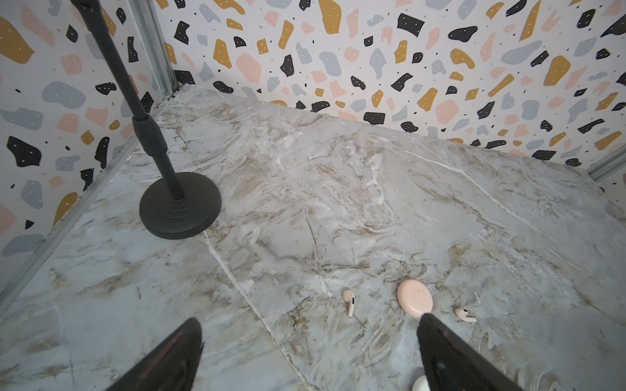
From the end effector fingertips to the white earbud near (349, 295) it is 23.5 cm.
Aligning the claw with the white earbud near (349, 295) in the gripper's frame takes 6.0 cm to the right and 15.7 cm down.
